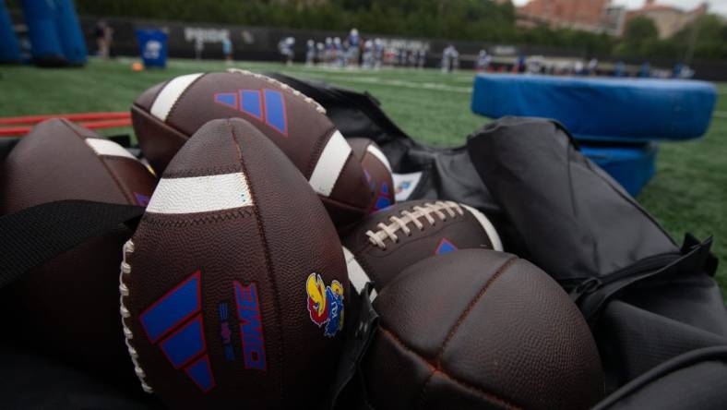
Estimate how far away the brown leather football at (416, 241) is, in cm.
92.7
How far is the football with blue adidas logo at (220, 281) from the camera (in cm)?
59.2
